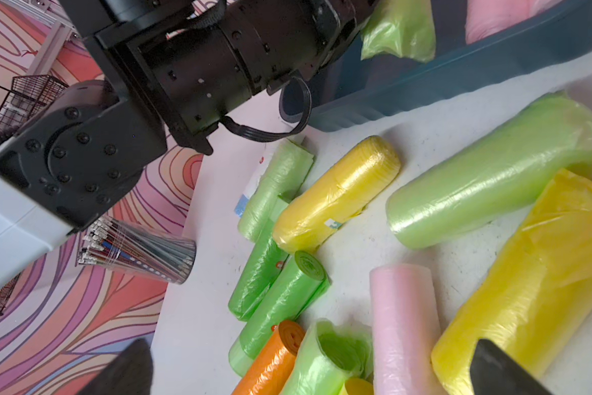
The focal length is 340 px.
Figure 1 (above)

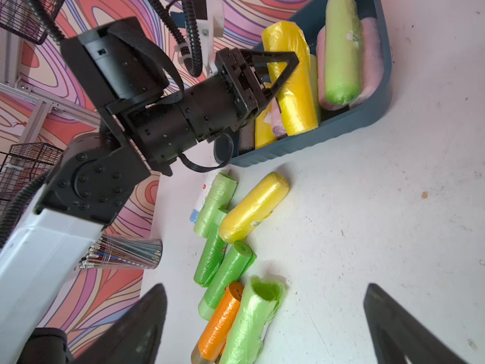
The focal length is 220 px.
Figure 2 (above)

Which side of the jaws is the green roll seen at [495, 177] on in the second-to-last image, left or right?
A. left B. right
B.
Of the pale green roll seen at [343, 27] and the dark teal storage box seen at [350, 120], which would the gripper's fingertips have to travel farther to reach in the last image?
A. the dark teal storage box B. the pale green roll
B.
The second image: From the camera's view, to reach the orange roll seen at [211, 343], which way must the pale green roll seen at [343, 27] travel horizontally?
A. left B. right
A.
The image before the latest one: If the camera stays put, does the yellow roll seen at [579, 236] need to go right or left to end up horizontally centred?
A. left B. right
A.
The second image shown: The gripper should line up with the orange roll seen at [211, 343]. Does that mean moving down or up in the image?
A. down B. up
A.
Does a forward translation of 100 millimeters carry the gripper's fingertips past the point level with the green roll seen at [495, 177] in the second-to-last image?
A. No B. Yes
A.
